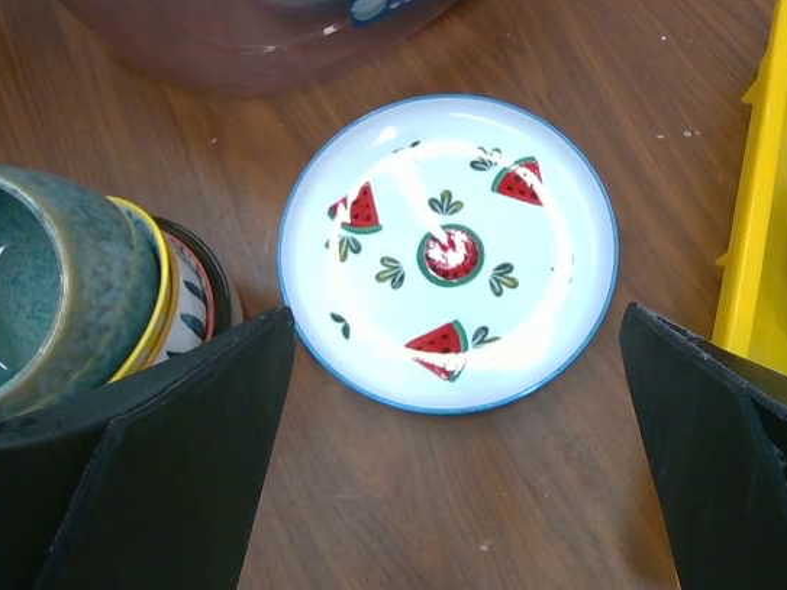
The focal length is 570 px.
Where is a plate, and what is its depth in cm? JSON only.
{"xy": [447, 238], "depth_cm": 36.1}
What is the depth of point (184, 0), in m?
0.291
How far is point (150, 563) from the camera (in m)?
0.081
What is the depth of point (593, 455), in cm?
32.2
